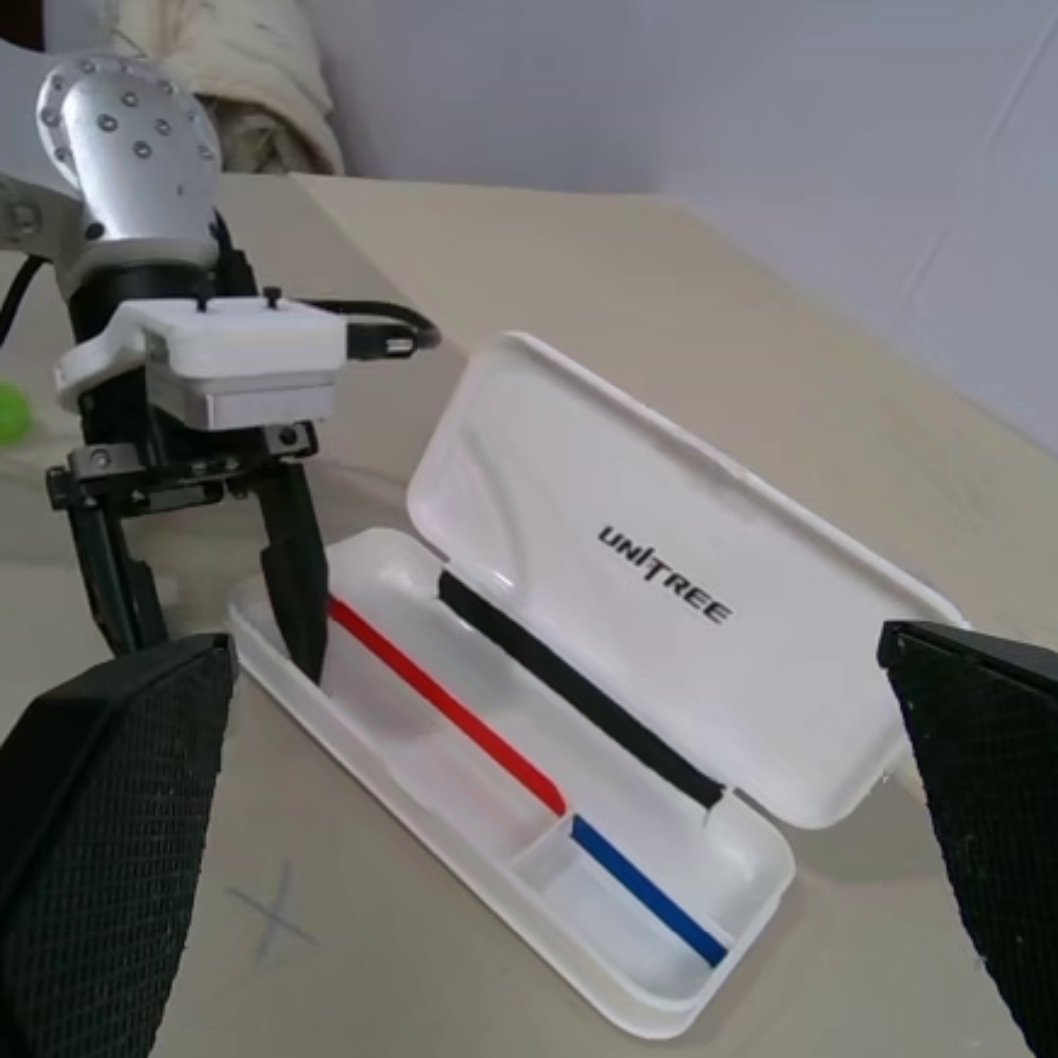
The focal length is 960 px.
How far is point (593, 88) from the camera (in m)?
0.854
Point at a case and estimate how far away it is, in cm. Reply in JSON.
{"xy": [617, 653], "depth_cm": 34.5}
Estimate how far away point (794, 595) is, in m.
0.308
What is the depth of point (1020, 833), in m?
0.077
